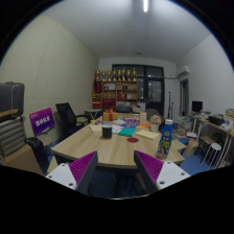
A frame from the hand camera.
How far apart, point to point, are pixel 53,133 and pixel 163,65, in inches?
about 190.3 inches

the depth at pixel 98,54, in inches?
about 126.5 inches

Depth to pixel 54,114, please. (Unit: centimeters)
about 170.6 centimeters

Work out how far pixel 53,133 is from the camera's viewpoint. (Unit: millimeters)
about 1670 millimeters

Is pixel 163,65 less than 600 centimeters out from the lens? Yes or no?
yes

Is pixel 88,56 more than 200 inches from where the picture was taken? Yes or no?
no

